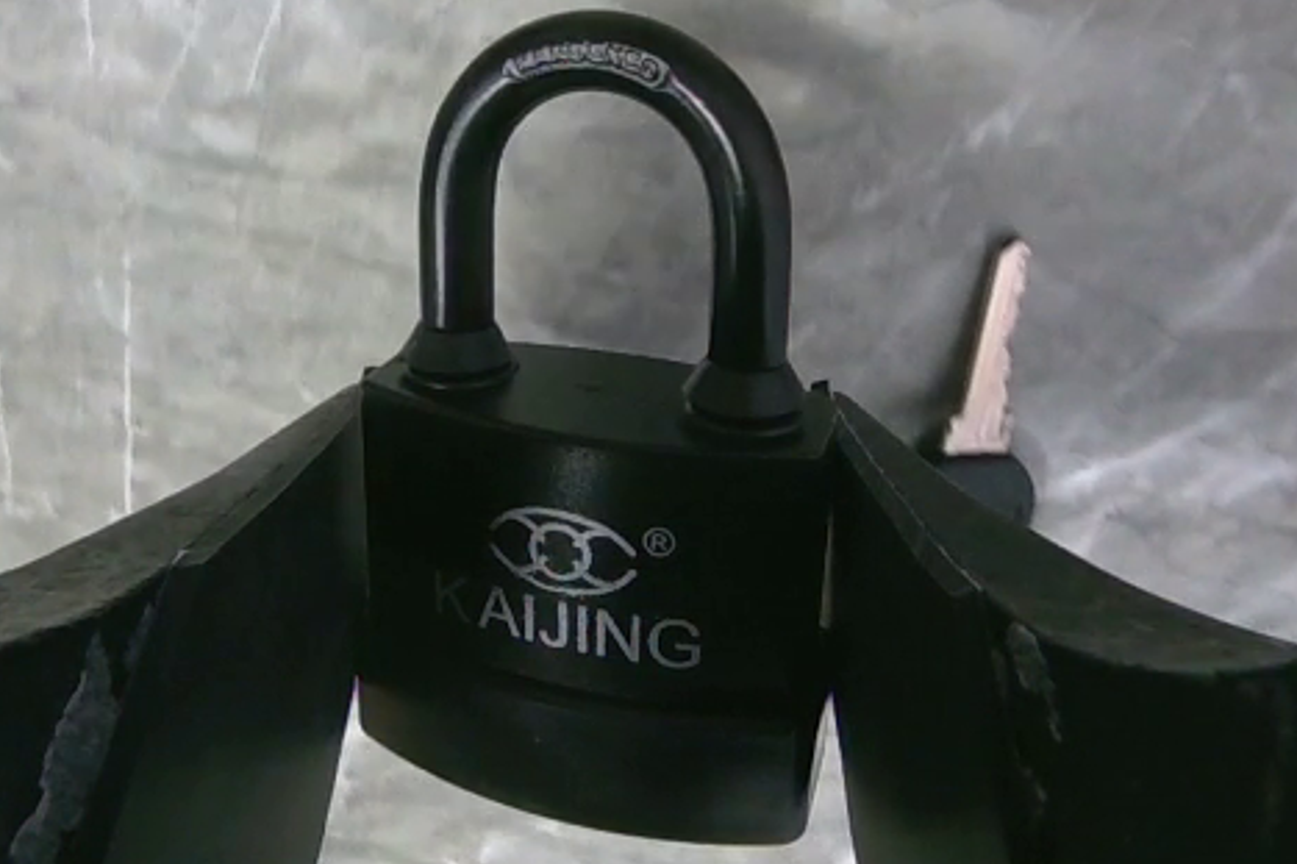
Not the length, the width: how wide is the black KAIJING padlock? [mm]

53

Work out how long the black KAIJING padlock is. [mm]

89

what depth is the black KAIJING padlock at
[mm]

116

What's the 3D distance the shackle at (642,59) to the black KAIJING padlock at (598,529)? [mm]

49

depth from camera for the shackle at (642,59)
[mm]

111

